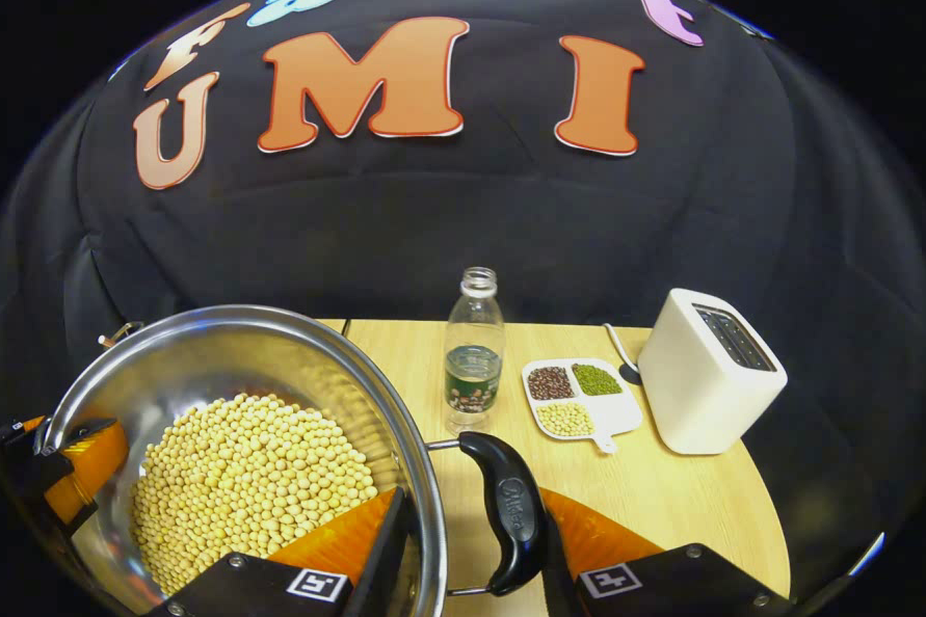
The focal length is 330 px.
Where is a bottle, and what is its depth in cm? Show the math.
Location: (472, 347)
Edge pixels: (444, 350), (503, 350)
Span in the image = 503 - 444 = 59 px
Physical span ≈ 5.6 cm
Depth = focal length * physical span / span in the image = 330 * 5.6 / 59 = 31.3 cm
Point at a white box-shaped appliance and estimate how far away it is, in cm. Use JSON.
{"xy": [712, 371], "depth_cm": 28.1}
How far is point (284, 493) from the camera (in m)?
0.158
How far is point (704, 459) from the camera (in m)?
0.330
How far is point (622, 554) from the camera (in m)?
0.073
